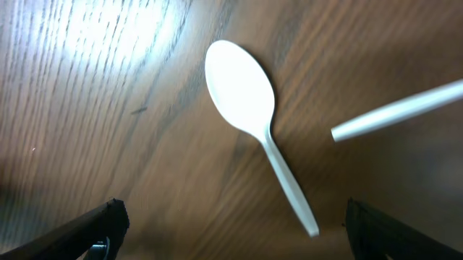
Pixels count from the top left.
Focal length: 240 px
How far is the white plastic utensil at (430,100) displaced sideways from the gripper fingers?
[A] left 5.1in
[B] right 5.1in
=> B
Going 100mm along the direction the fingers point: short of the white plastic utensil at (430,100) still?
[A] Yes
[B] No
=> B
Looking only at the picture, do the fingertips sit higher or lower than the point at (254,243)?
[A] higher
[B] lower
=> A
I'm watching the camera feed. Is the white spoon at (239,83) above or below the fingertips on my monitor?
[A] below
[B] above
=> B
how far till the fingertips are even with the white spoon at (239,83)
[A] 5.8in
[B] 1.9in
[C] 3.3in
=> C
